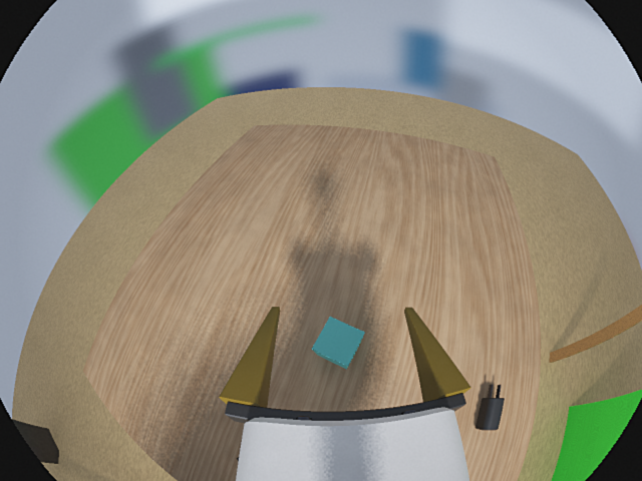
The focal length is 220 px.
The photo places the charger at column 491, row 411 at a depth of 132mm.
In camera coordinates, the block at column 338, row 342 has a depth of 187mm.
A straight line from the charger at column 491, row 411 to the block at column 338, row 342 would be 189mm long.
The distance between the camera and pixel column 450, row 382 comes out to 65mm.
Pixel column 301, row 347 and pixel column 239, row 287 are 117mm apart.
The photo places pixel column 381, row 388 at a depth of 192mm.
Relative to the camera, pixel column 239, row 287 is deeper than pixel column 301, row 347 by 52mm.
